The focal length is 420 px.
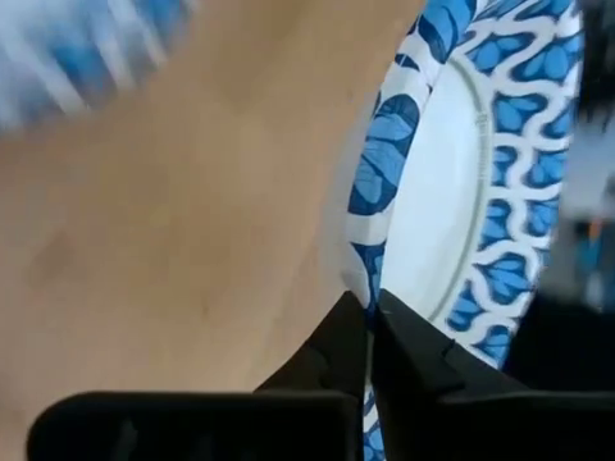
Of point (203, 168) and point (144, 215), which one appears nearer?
point (144, 215)

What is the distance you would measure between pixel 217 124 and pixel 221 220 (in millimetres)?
56

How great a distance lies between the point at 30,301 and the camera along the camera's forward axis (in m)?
0.186

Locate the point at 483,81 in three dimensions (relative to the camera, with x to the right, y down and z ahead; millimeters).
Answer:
(80, -67, 186)

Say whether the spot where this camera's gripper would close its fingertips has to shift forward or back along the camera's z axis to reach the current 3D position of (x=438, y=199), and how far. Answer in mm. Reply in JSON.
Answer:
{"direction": "forward", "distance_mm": 80}

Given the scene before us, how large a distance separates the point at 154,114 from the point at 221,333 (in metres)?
0.132

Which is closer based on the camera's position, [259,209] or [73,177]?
[73,177]

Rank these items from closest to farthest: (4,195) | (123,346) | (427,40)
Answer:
1. (427,40)
2. (4,195)
3. (123,346)

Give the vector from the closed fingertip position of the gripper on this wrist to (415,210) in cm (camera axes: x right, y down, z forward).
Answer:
(3.5, -2.9, 7.3)

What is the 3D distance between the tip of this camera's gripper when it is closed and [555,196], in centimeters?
14.5

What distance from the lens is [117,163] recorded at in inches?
8.15

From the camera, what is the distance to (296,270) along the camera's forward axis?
28.8cm

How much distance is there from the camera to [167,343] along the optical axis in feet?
0.759

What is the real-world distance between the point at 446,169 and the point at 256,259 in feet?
0.434

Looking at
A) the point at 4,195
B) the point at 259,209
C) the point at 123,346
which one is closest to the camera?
the point at 4,195

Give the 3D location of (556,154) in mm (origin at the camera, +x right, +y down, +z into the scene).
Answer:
(119, -36, 194)

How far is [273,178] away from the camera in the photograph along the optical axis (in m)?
0.273

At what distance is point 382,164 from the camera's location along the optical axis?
0.094 meters

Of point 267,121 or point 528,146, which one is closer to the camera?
point 528,146

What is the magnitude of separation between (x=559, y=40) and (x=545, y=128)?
38 mm

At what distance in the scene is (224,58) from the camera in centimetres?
24.3

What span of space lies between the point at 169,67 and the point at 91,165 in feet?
0.220

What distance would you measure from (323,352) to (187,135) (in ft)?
0.625

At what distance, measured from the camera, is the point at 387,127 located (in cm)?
9.4

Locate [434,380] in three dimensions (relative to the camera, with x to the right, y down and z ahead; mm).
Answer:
(19, 22, 60)

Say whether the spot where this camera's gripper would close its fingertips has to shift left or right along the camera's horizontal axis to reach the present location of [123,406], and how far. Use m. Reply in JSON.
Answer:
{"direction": "left", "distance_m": 0.028}

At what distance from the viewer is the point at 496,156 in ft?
0.648
